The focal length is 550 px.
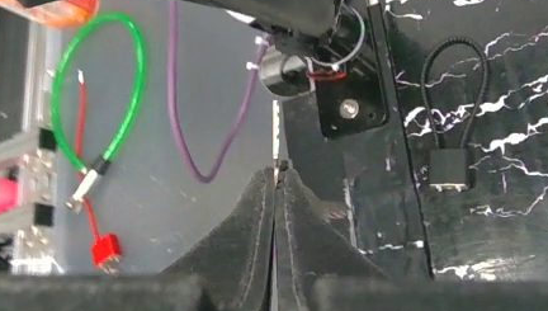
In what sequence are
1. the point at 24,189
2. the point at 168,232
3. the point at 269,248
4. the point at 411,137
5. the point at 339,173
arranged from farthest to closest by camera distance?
the point at 24,189 > the point at 168,232 > the point at 339,173 > the point at 411,137 > the point at 269,248

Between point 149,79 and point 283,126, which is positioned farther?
point 149,79

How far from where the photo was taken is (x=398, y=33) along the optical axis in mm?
527

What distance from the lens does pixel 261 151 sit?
0.59 metres

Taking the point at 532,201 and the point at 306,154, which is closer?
the point at 532,201

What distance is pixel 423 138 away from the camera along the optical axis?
1.621 ft

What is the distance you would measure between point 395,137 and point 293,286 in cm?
45.3

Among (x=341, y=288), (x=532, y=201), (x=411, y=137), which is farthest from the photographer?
(x=411, y=137)

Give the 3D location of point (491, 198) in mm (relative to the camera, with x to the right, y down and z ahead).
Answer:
(179, 35, 454)

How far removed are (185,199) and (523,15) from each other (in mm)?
399

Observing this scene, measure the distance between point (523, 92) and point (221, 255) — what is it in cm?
43.0

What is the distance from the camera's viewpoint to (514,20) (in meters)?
0.47

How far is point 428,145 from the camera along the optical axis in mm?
491

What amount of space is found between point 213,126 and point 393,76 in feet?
0.72

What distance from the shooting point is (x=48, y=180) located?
78.7 cm

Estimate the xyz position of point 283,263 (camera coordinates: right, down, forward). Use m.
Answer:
(0.001, 0.016, 0.086)

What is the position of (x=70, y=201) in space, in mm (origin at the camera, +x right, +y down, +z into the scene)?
(-266, 59, 729)

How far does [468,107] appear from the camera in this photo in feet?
1.56

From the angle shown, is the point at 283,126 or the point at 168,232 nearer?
the point at 283,126

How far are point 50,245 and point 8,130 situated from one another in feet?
5.65

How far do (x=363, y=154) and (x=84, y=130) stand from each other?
41.9 centimetres

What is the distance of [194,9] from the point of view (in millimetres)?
689

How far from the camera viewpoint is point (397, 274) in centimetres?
48.7
